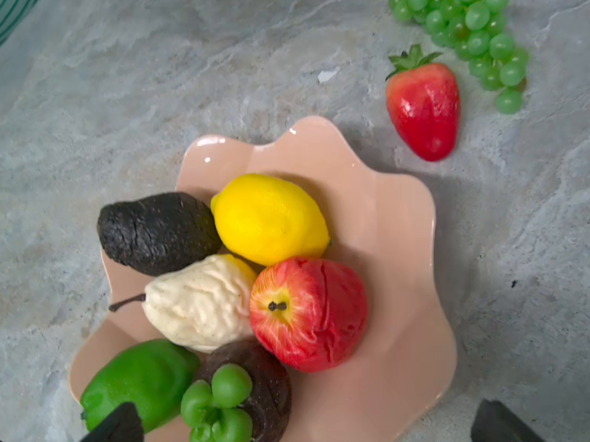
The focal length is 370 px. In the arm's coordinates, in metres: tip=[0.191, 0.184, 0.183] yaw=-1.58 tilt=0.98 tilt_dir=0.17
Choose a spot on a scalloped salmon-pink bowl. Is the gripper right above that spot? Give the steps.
Scalloped salmon-pink bowl: at (392, 227)
Spot straight below the gripper: (364, 422)
Gap right in the image ≈ 0.029 m
Gap up in the image ≈ 0.108 m
Image right, in the arm's axes = (cos(yaw), sin(yaw)) = (cos(-1.58), sin(-1.58)) = (-0.009, -1.000)
Image up, in the arm's axes = (-sin(yaw), cos(yaw)) = (1.000, -0.009)
Move = gap right · image right + gap up · image up = 0.029 · (-0.009, -1.000) + 0.108 · (1.000, -0.009) = (0.108, -0.030) m
New position = tip + move = (0.191, 0.184) + (0.108, -0.030) = (0.299, 0.154) m
Distance to move = √(0.108² + (-0.030)²) = 0.112 m
Lined up (within 0.02 m)? 0.112 ≥ 0.02, so no
